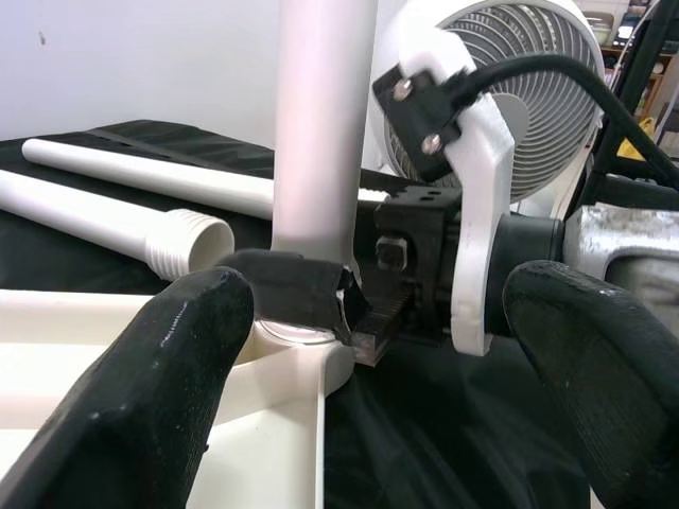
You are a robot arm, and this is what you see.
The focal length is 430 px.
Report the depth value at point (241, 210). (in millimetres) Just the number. 369
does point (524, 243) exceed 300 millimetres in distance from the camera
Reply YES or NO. NO
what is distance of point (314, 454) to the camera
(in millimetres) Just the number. 176
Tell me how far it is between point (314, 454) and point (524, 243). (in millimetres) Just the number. 117
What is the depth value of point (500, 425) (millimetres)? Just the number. 216
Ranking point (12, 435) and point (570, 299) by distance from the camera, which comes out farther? point (12, 435)
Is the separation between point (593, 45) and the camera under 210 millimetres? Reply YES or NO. NO
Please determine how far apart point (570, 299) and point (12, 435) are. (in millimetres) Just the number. 215
